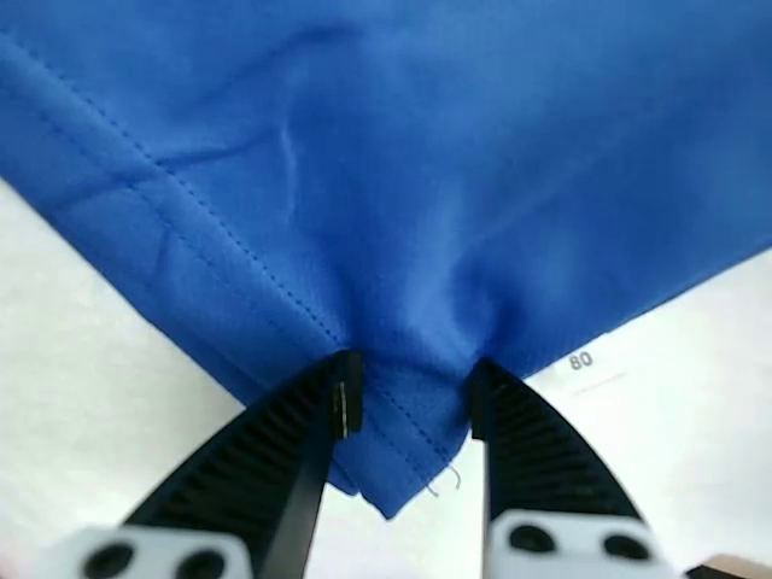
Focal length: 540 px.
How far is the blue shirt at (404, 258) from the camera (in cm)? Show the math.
Real span ≈ 13.8 cm
Opposite edges: (87, 258), (744, 258)
Apparent span = 744 - 87 = 657 px
Depth = focal length × real span / apparent span = 540 × 13.8 / 657 = 11.3 cm
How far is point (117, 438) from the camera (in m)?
0.136
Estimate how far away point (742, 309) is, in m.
0.122
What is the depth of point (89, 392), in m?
0.130
